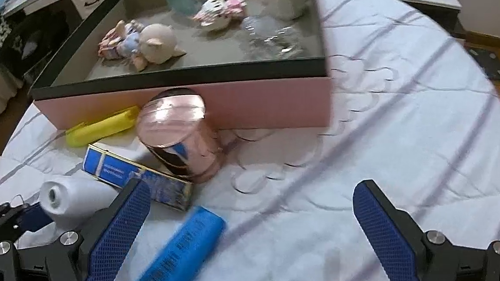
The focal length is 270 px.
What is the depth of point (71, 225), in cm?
13.0
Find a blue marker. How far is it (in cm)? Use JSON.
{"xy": [176, 265], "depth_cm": 12.7}
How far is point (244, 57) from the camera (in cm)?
24.7
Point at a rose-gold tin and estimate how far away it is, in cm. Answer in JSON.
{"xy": [173, 128], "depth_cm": 14.9}
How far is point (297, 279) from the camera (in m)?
0.120
